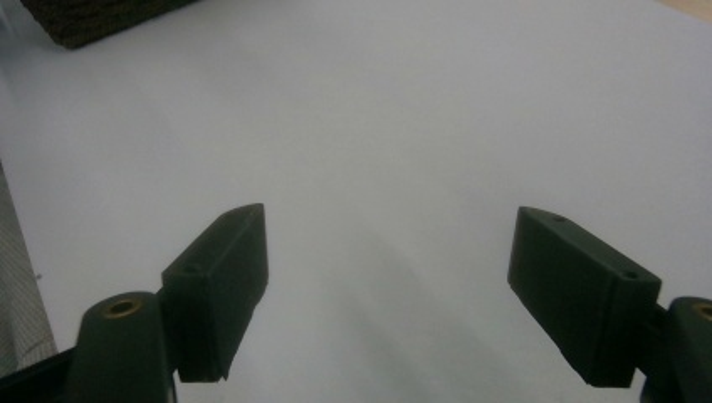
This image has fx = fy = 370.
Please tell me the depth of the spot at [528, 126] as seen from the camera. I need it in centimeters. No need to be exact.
Estimated at 24 centimeters.
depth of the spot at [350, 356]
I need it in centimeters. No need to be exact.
17 centimeters from the camera.
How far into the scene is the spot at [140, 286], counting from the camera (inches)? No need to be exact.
About 8 inches from the camera.
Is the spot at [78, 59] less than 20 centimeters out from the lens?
no
